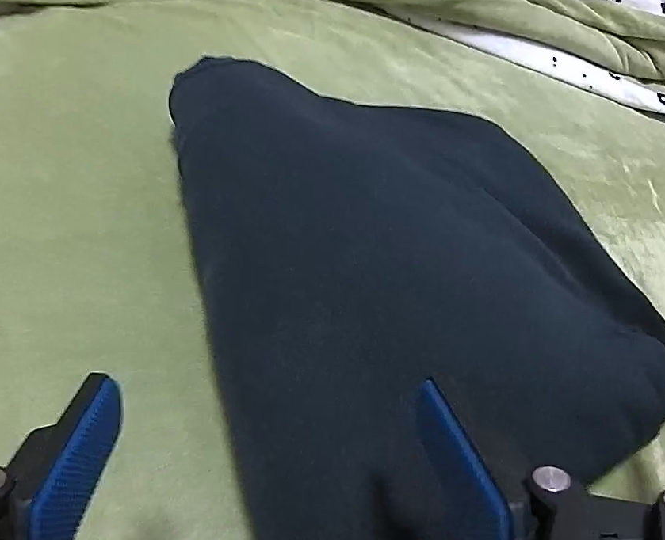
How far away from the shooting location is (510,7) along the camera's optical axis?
0.59m

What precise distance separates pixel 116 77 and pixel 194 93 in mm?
158

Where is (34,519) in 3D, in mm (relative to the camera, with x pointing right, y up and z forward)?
(-46, -41, 60)

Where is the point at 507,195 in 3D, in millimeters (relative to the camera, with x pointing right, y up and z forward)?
(114, 47, 300)

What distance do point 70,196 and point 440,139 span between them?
0.26 metres

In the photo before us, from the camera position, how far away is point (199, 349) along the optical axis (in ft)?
0.81

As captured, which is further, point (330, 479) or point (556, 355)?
point (556, 355)

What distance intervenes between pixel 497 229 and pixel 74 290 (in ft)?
0.80

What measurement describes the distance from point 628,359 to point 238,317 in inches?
7.84

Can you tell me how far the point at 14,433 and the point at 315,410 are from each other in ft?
0.49

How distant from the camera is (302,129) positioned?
0.919 feet

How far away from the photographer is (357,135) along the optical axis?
0.962 feet

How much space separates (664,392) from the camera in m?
0.21

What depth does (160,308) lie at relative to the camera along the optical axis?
258mm

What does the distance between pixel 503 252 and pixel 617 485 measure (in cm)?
16.4

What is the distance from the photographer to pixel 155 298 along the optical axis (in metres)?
0.26

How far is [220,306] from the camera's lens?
0.22m

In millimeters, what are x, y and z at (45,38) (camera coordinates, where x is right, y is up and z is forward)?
(-321, 267, 441)

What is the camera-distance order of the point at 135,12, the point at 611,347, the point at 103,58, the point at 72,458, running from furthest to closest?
the point at 135,12, the point at 103,58, the point at 611,347, the point at 72,458

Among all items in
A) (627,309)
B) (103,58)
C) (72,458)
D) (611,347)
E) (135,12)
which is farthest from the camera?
(135,12)

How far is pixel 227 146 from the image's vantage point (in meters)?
0.27

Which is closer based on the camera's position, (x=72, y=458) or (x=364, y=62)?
(x=72, y=458)

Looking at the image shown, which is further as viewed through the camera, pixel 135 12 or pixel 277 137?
pixel 135 12
